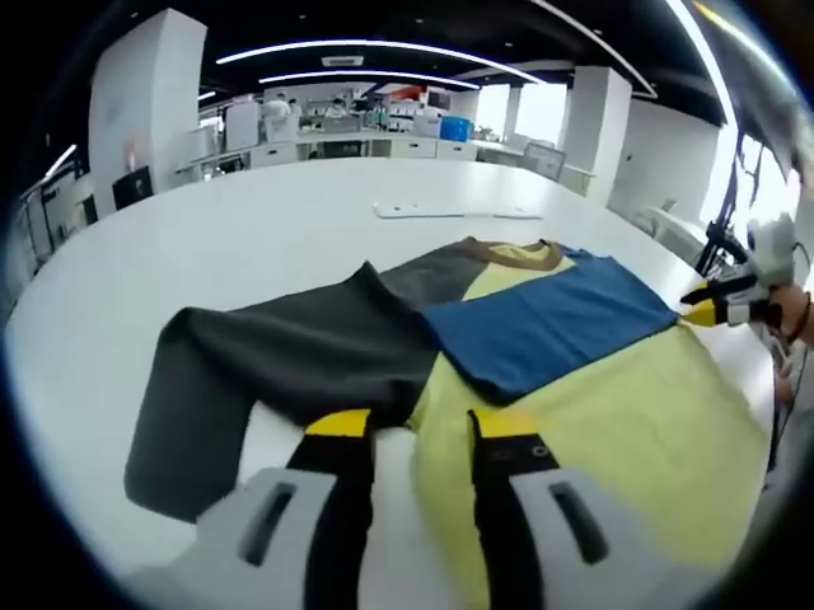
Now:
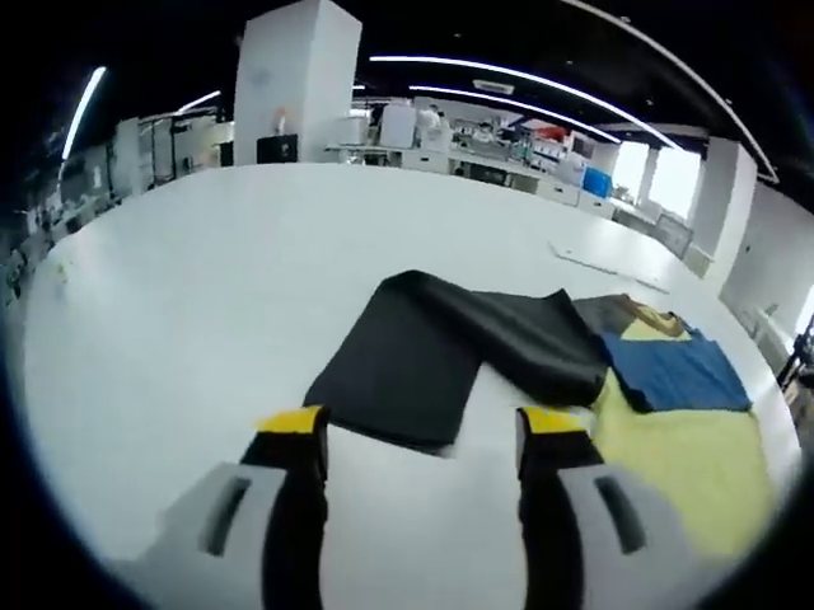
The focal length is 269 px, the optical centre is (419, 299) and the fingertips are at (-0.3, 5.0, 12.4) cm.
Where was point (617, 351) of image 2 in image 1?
[450, 325]
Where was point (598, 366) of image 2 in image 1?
[417, 359]
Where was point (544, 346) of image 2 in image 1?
[331, 357]
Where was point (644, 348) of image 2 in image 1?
[503, 301]
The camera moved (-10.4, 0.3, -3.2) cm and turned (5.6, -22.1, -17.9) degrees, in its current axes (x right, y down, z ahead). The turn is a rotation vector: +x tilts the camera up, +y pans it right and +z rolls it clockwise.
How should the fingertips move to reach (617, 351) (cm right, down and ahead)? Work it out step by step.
Match in image 1: (450, 325)
Lens distortion: too large to triangulate
Depth by eye ~ 19.6 cm
Right of the camera ~ 18.4 cm
Down from the camera ~ 4.9 cm
Offset = (right, down, depth) - fingertips = (18.4, 4.9, 19.6) - (-0.3, 5.0, 12.4) = (18.7, -0.1, 7.2) cm
Is that point where the fingertips would close? no
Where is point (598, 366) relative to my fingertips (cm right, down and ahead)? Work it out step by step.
Match in image 1: (417, 359)
Lens distortion: too large to triangulate
Depth by eye ~ 18.2 cm
Right of the camera ~ 14.9 cm
Down from the camera ~ 5.6 cm
Offset = (right, down, depth) - fingertips = (14.9, 5.6, 18.2) - (-0.3, 5.0, 12.4) = (15.2, 0.6, 5.8) cm
Is that point where the fingertips would close? no
